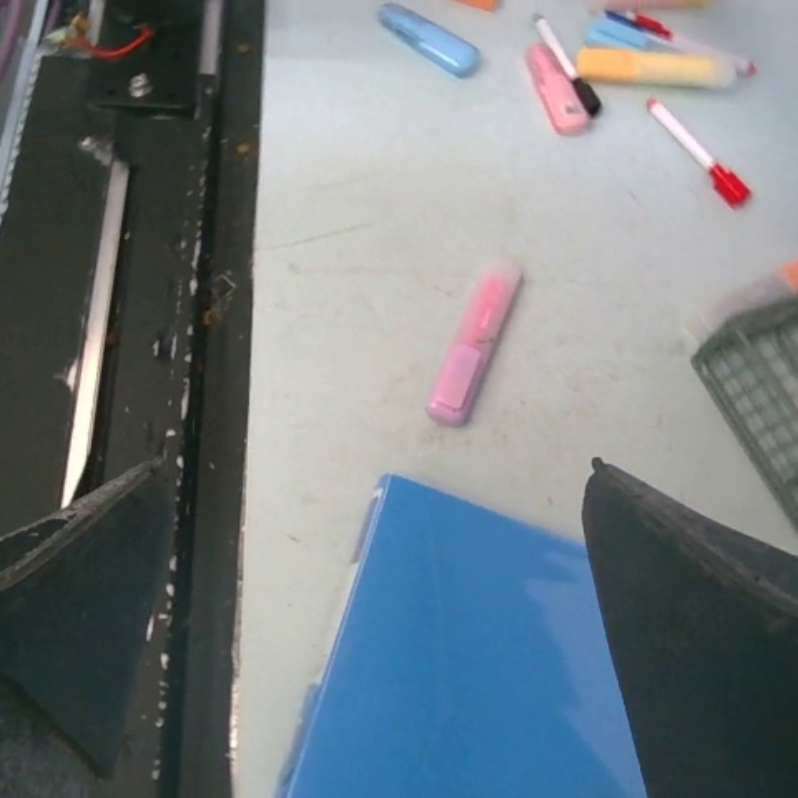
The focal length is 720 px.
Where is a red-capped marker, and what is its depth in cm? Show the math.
Position in the image: (732, 190)
Edge pixels: (647, 103), (745, 202)
Apparent size = √((745 − 647)² + (202 − 103)²) = 139 px
True size ≈ 10.6 cm
Depth = focal length × true size ÷ apparent size = 720 × 10.6 ÷ 139 = 54.9 cm
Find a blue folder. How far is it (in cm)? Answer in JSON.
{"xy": [463, 699], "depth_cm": 34.2}
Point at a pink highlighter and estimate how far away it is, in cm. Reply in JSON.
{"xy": [467, 358], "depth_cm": 41.4}
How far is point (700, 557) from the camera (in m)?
0.096
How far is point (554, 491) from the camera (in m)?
0.404
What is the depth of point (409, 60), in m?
0.534
